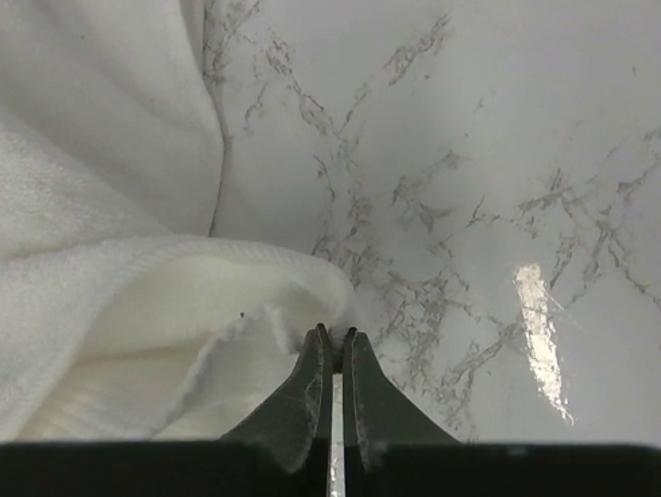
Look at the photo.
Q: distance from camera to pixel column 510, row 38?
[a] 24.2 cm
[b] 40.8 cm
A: a
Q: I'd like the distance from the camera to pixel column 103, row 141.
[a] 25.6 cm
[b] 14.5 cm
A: a
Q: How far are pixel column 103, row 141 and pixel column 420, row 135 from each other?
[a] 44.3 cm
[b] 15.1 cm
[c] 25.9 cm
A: b
